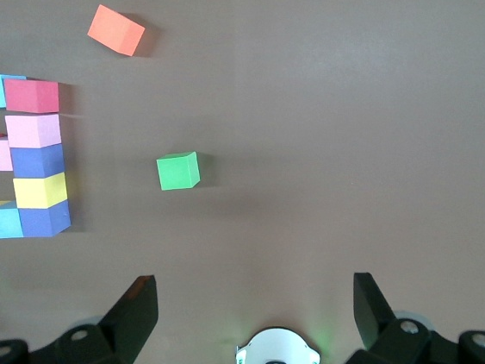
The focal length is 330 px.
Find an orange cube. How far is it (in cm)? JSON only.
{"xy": [112, 29], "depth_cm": 58.3}
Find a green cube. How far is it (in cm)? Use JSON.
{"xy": [178, 169], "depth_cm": 62.5}
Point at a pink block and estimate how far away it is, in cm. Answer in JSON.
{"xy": [29, 131], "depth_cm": 61.8}
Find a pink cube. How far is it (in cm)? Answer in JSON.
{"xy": [6, 166], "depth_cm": 65.6}
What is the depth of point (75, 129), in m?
0.680
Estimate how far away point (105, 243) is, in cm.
72.6
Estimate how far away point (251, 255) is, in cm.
71.8
